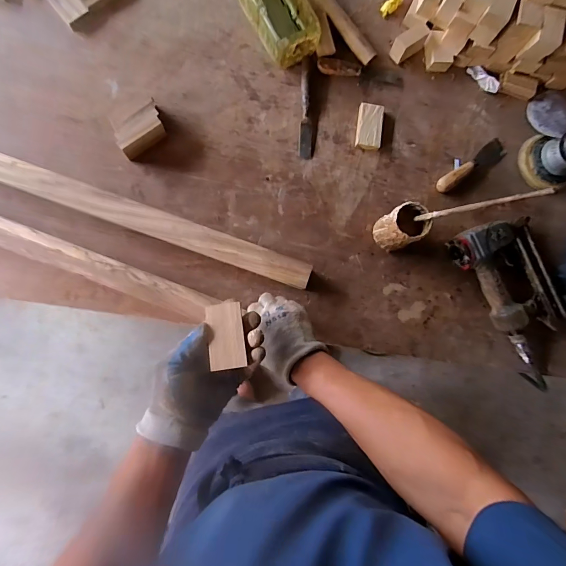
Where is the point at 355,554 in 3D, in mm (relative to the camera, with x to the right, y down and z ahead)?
(53, 198, 251)

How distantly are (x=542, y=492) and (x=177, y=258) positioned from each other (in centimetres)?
176.4

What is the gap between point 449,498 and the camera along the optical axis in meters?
0.323

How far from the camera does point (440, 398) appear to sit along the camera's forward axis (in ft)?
4.735

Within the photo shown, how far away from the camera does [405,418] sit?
0.378 meters

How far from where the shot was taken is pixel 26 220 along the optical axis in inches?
22.84

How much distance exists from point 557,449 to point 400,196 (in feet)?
5.002

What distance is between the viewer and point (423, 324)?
643mm

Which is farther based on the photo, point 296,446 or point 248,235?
point 248,235

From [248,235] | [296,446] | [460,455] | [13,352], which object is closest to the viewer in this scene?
[460,455]

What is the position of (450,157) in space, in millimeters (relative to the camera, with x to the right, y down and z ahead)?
(332, -250, 684)

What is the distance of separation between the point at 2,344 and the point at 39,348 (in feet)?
0.373

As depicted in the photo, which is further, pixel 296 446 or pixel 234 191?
pixel 234 191

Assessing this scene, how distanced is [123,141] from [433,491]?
64.0 cm

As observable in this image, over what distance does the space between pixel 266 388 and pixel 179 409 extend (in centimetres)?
91.2

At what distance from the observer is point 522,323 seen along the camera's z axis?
613 mm

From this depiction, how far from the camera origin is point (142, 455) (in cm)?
36.7

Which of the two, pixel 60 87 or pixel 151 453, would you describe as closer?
pixel 151 453

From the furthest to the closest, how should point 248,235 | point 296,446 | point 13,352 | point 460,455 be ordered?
point 13,352 > point 248,235 > point 296,446 > point 460,455

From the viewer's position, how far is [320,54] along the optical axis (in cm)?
63.9

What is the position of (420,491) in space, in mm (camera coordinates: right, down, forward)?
(137, 208, 345)

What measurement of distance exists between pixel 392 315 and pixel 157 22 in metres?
0.692

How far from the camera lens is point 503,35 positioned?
0.604 m
